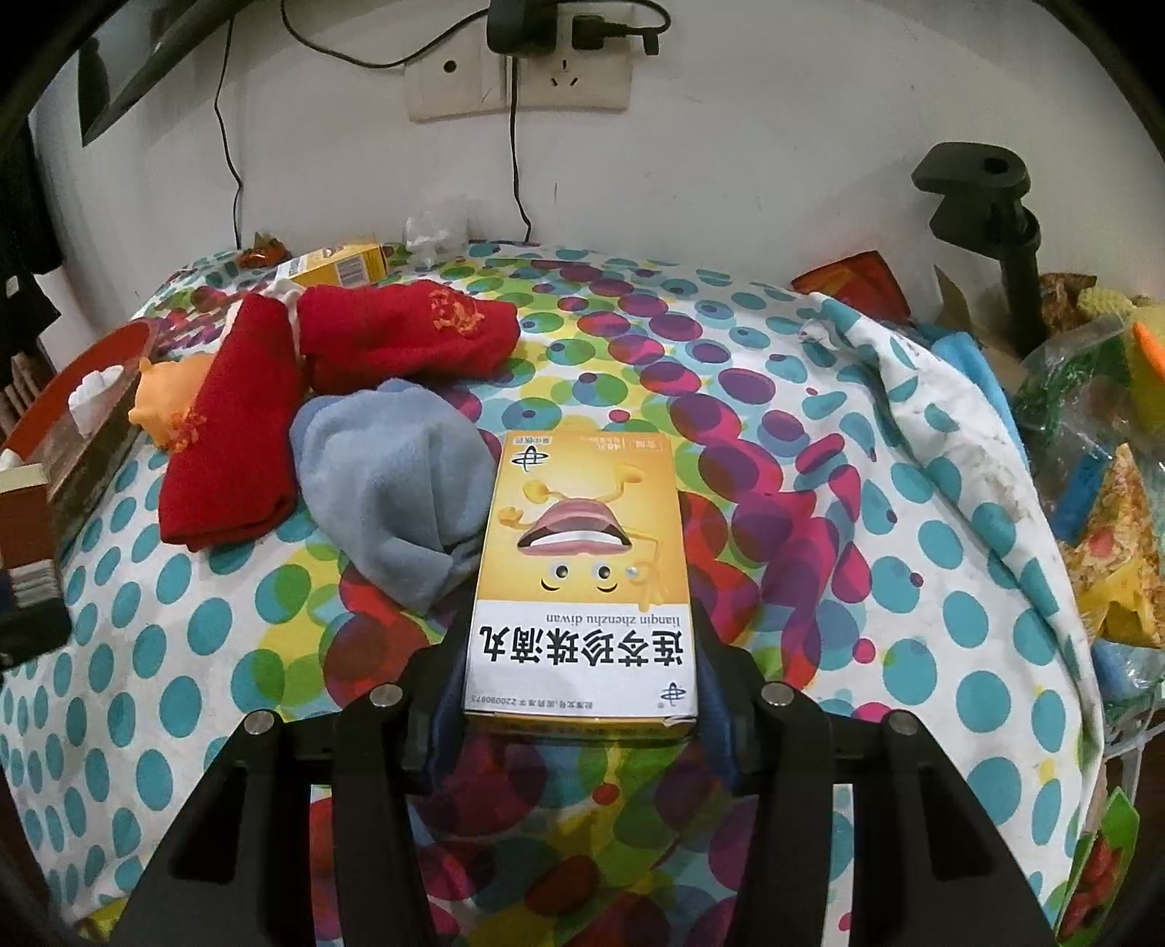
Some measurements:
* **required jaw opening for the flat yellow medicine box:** 5.0 cm
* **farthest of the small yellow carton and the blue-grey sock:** the small yellow carton
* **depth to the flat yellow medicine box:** 10.3 cm
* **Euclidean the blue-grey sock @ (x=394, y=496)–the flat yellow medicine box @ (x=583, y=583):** 5.3 cm
